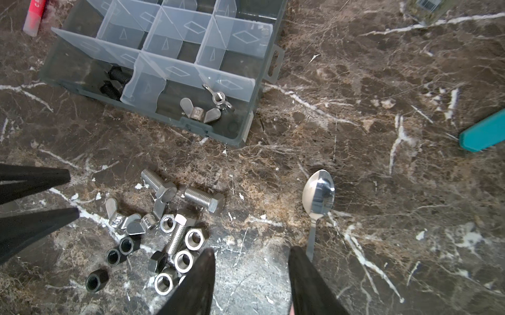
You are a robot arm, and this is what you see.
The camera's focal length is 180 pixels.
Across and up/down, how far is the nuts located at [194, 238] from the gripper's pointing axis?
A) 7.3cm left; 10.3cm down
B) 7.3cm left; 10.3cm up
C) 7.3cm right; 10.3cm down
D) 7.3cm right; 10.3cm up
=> A
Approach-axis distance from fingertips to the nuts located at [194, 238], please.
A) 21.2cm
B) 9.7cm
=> B
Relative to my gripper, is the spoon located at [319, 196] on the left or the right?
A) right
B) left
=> A
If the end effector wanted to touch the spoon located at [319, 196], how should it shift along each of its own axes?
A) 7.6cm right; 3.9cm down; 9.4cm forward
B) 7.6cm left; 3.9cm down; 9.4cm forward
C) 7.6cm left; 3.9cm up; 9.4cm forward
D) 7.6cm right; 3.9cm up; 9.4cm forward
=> A
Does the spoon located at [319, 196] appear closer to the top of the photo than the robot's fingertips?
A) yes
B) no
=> A
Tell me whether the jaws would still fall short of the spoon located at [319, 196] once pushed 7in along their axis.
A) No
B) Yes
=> A
